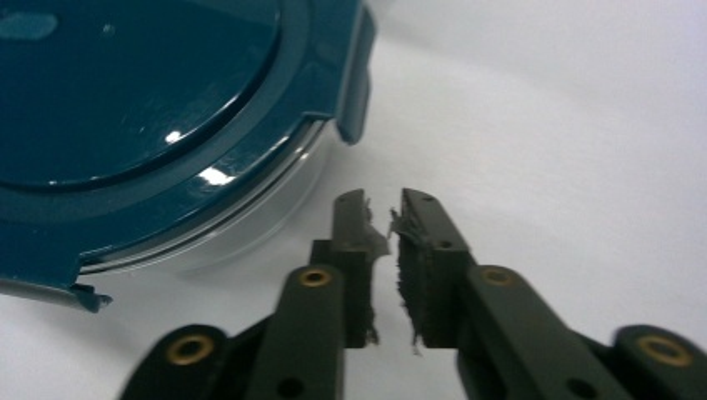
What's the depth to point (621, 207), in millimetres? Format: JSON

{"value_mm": 153}

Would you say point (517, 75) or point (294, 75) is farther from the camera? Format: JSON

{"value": "point (517, 75)"}

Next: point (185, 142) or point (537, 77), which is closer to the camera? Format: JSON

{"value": "point (185, 142)"}

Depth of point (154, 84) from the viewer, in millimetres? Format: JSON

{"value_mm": 103}

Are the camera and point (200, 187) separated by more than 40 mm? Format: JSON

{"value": true}

